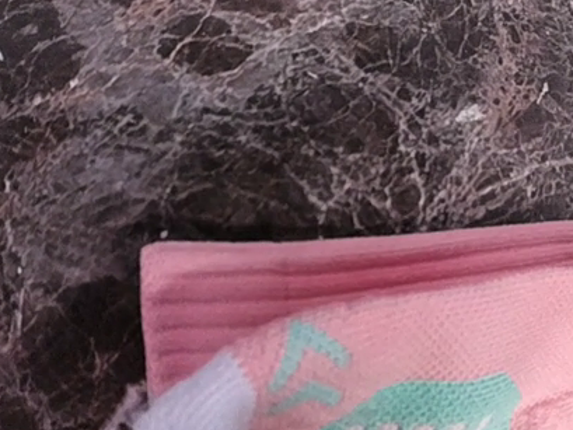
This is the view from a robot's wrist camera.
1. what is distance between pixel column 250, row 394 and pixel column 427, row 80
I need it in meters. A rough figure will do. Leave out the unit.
0.08
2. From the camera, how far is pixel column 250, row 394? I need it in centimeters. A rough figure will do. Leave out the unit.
8
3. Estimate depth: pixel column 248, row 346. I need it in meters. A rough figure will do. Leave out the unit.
0.08
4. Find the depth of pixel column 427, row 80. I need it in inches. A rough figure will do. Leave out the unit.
4
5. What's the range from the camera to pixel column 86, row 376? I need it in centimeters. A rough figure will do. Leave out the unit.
9
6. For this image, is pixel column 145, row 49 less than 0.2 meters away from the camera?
Yes.
